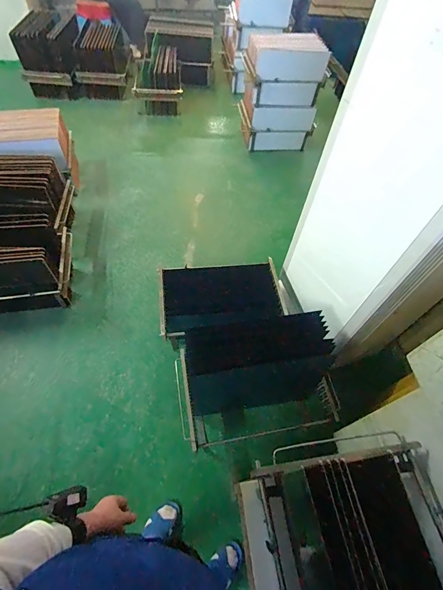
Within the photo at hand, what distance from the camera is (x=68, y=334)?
1.693 m

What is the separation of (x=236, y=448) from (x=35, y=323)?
1.211 metres

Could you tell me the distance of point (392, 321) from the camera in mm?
1481

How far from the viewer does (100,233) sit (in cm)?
209.2

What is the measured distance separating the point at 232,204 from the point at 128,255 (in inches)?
34.42

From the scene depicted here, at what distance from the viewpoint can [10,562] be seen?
0.375 metres

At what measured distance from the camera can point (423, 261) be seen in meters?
0.949

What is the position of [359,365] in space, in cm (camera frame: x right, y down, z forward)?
(83.4, 42.8, 194.2)

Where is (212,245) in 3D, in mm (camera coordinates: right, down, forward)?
(-61, -340, 2199)

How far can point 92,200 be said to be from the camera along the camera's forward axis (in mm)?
2278

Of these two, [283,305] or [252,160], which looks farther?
[252,160]

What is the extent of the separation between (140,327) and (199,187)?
131.3cm

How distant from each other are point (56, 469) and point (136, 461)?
1.018 ft

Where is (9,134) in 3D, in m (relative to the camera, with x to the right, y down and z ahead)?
(-1.291, -0.976, 1.947)

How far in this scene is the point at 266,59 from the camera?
7.363 feet

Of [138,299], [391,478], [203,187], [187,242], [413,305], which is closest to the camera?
[391,478]

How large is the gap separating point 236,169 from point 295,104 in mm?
653

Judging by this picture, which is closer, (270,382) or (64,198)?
(270,382)

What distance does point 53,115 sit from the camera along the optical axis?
2080 mm

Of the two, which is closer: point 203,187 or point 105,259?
point 105,259

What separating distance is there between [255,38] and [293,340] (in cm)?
213.9

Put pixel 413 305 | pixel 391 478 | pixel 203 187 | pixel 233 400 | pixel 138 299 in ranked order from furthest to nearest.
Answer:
pixel 203 187 > pixel 138 299 > pixel 233 400 > pixel 413 305 > pixel 391 478

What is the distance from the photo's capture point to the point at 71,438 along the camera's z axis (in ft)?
4.491
